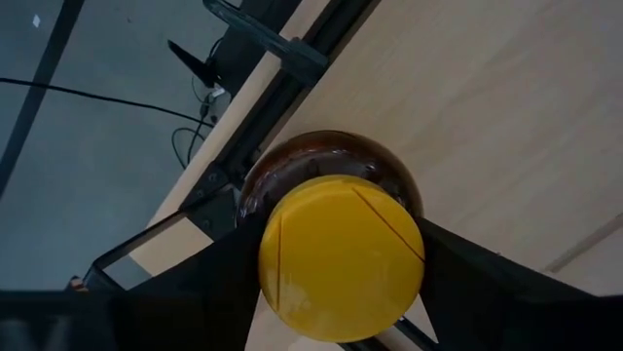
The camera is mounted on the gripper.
please estimate depth for the point at [463, 147]
=> around 0.199 m
distance camera the point at [34, 200]
=> around 1.539 m
Estimate the distance from the camera to the point at [185, 132].
=> around 1.250 m
